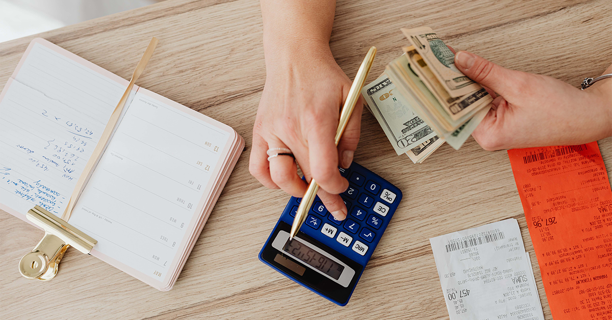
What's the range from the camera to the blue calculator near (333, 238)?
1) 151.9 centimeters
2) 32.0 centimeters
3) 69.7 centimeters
2)
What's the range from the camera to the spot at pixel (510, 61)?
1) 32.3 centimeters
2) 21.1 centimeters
1)
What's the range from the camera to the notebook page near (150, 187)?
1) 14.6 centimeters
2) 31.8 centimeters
2)
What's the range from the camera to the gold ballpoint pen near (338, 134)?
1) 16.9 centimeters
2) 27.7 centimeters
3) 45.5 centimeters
2)
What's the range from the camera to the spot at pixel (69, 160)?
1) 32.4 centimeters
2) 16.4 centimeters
1)
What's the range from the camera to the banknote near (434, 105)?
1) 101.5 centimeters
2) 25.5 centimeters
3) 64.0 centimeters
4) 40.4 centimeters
2)
